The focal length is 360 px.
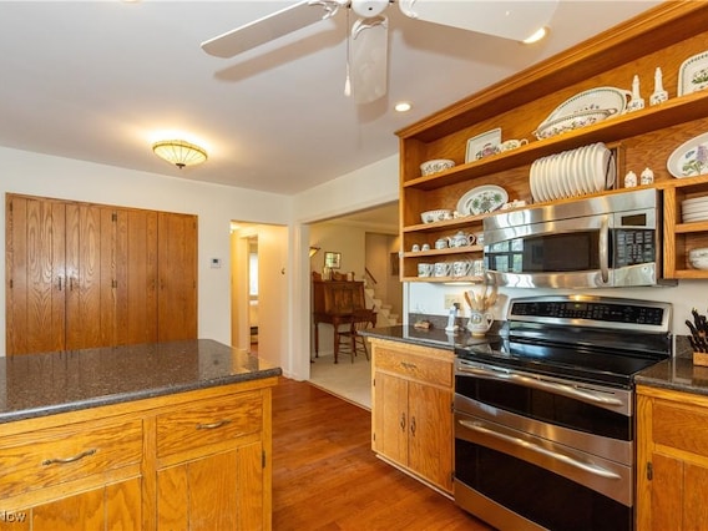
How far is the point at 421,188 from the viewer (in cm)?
288

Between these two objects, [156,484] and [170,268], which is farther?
[170,268]

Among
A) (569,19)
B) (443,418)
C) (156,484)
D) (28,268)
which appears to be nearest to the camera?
(156,484)

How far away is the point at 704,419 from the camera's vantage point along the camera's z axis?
4.11ft

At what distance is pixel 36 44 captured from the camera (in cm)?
175

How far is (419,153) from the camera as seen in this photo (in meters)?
2.91

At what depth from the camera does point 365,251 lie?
759 cm

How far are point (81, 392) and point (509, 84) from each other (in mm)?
2514

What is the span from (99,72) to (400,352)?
7.87 ft

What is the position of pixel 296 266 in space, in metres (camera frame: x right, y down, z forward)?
(-0.77, 0.01, 4.80)

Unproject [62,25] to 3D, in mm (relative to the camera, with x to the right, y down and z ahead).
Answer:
(-1303, -1074, 1630)

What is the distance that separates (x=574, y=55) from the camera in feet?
6.02

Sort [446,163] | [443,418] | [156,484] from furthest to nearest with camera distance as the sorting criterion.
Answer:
[446,163], [443,418], [156,484]

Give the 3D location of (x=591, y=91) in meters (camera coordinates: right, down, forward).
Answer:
(1.30, -0.95, 1.98)

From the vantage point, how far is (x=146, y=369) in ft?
5.00

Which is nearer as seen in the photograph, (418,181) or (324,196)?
(418,181)

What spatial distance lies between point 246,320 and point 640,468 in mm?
5653

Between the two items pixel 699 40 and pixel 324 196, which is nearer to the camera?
pixel 699 40

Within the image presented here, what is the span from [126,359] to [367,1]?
179 cm

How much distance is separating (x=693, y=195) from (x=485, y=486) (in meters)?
1.73

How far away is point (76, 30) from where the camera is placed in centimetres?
166

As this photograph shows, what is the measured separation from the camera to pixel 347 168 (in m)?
3.77

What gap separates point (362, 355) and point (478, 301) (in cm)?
415
